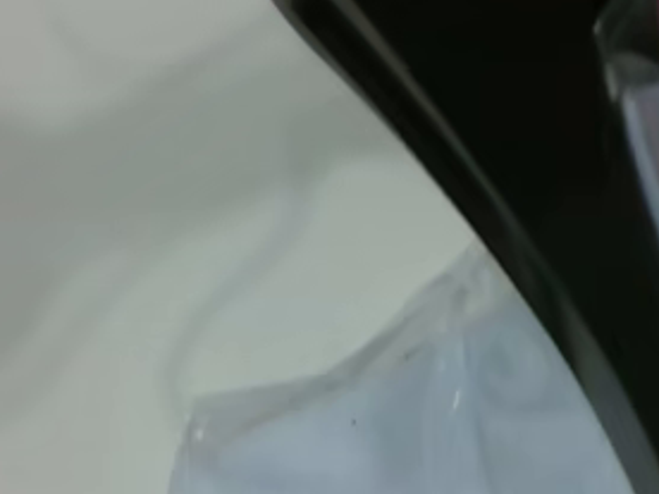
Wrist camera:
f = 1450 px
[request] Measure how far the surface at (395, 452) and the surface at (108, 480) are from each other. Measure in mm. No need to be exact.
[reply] 74
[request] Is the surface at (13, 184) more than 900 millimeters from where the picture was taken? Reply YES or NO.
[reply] NO
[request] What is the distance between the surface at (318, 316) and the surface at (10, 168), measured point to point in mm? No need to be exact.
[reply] 118
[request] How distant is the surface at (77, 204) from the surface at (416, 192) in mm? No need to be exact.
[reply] 99
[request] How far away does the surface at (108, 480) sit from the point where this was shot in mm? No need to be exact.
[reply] 336
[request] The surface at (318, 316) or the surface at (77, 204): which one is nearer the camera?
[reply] surface at (318, 316)
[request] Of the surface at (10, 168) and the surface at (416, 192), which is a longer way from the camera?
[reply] surface at (10, 168)
